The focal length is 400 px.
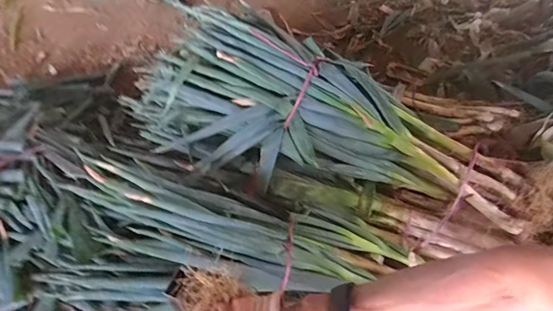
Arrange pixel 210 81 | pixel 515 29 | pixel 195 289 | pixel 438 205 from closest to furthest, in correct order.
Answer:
pixel 195 289
pixel 438 205
pixel 210 81
pixel 515 29

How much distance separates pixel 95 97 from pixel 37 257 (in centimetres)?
63.6

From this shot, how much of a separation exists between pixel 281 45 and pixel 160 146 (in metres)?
0.398

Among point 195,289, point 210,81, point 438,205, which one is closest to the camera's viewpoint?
point 195,289

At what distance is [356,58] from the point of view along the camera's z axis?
4.949ft

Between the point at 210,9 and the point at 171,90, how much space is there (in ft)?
0.885

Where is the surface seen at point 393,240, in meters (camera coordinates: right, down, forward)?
(0.259, 0.188, 0.864)

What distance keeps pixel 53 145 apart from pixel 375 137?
86.6cm

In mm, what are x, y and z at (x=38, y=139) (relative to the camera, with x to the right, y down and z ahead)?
(-655, -45, 1130)

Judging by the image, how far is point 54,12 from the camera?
196.6cm

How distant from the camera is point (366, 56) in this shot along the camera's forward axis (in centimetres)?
147.1

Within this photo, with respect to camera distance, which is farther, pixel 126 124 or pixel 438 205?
pixel 126 124

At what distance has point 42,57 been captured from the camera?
1.658 metres

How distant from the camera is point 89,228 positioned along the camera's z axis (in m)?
0.934

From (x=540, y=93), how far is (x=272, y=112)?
0.762 m

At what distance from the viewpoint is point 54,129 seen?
3.906ft

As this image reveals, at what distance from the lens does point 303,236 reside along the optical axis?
82.6cm

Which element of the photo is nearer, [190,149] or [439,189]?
[439,189]

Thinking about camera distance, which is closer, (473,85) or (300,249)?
(300,249)

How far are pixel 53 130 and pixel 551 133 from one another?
1.324 meters

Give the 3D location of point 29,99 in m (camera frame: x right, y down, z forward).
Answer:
(-0.832, -0.190, 1.381)

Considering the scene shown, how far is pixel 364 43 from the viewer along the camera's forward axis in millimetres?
1487

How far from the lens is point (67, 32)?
1.784 m
